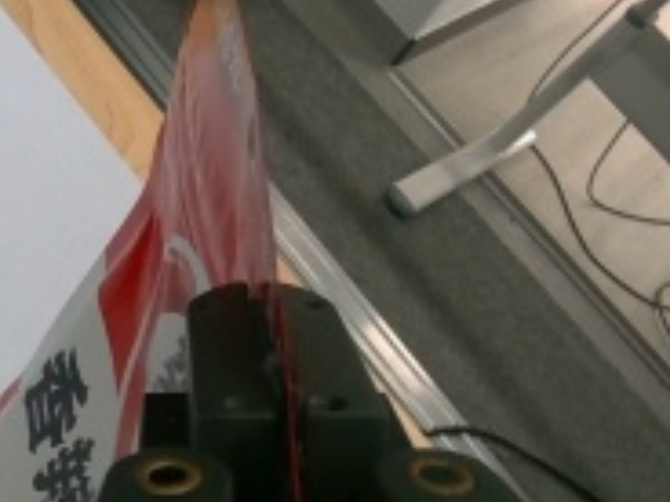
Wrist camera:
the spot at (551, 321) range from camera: 5ft
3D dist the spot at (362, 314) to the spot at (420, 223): 1ft
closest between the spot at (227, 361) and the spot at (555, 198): The spot at (227, 361)
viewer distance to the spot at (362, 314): 5ft
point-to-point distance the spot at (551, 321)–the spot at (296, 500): 5ft
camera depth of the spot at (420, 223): 5ft
